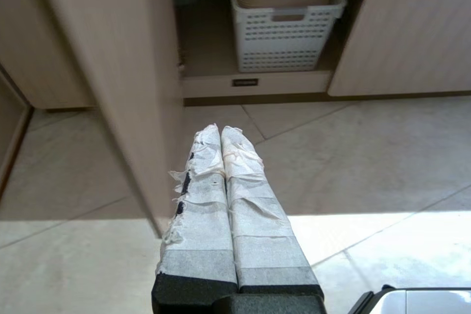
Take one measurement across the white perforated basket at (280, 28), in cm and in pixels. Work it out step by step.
Physical size ≈ 23.6 cm
Opposite edges: (235, 34), (334, 22)
Size in pixels = sqrt((334 - 235)^2 + (34 - 22)^2) = 100 px
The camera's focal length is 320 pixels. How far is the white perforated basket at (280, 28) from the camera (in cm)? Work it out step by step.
Distance from the camera = focal length * physical size / size in pixels = 320 * 23.6 / 100 = 75.5 cm
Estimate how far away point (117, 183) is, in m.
0.81
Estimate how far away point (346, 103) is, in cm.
91.0
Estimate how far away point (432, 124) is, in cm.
84.7
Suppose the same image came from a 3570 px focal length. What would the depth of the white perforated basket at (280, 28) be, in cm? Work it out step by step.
Distance from the camera = focal length * physical size / size in pixels = 3570 * 23.6 / 100 = 842.5 cm
